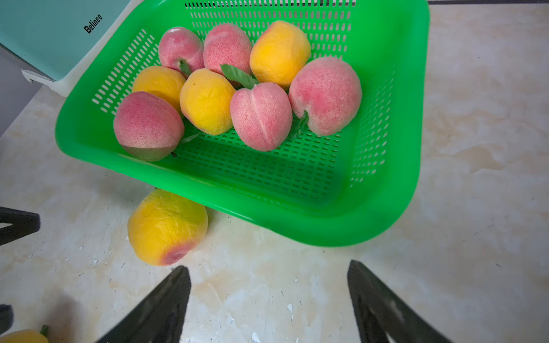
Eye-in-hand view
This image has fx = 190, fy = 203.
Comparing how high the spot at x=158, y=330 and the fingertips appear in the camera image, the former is lower.
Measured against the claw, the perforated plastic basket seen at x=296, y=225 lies right.
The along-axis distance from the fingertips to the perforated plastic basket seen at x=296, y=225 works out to 4.3 centimeters.
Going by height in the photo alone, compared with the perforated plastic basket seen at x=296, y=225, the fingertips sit lower.
